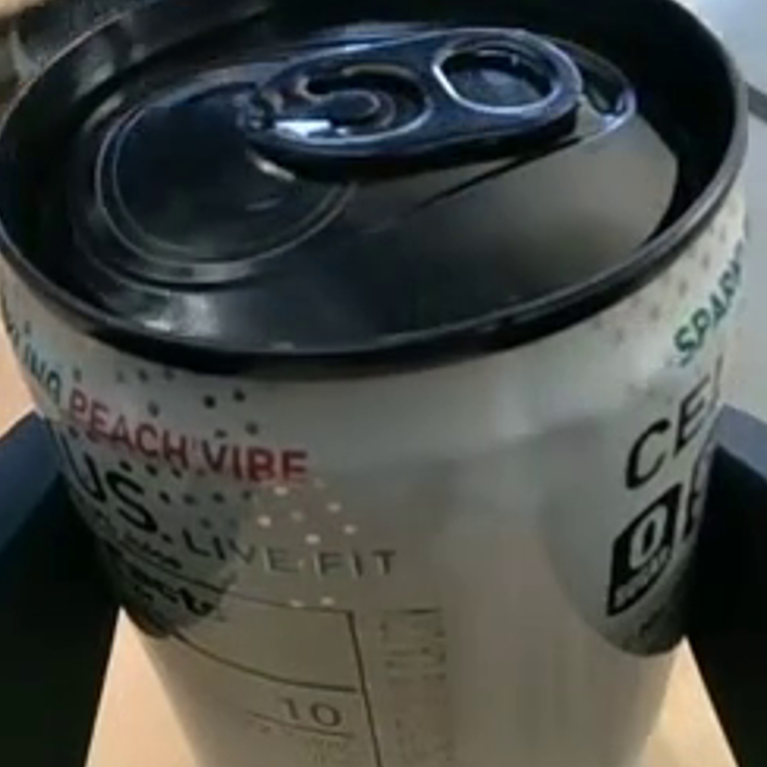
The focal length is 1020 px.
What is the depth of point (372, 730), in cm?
7.7
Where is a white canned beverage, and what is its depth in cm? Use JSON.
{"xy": [359, 309], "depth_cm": 6.4}
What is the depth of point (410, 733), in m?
0.078
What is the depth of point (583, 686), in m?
0.079
